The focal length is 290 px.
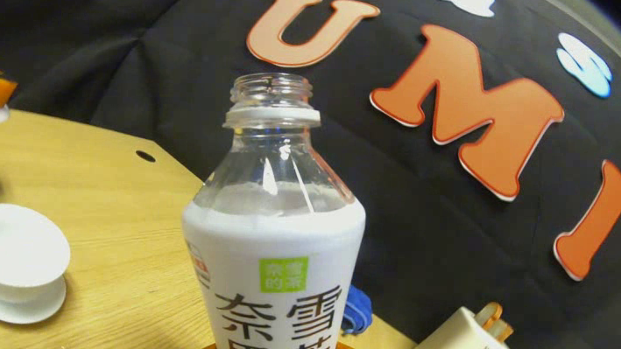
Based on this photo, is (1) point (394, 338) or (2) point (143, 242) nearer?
(2) point (143, 242)

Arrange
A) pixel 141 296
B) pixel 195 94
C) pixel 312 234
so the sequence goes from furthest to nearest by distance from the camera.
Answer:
pixel 195 94, pixel 141 296, pixel 312 234

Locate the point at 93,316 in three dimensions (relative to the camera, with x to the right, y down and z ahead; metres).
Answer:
(-0.156, 0.109, 0.129)

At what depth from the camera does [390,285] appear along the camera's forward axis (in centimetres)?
40.0

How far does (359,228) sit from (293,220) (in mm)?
21

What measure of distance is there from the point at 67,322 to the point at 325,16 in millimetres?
639

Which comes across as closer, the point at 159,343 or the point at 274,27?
the point at 159,343

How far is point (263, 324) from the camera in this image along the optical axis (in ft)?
0.22

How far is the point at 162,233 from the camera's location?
11.72 inches

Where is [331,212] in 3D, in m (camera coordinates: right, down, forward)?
(0.005, 0.011, 0.070)

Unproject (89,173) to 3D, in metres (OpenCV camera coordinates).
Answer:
(-0.321, -0.019, 0.319)

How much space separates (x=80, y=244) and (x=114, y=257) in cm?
3.9

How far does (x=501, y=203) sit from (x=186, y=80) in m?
0.66

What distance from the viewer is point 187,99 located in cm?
54.9

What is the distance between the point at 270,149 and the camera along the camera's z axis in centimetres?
8.1

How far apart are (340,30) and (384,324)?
602 millimetres

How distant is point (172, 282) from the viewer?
8.81 inches

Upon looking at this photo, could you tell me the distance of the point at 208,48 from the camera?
0.55m

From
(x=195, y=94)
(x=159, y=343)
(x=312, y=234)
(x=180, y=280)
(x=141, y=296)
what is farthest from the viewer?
(x=195, y=94)

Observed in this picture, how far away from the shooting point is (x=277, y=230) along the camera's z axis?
0.06 meters

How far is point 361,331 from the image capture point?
31.4 cm

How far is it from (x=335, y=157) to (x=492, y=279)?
34.0 cm
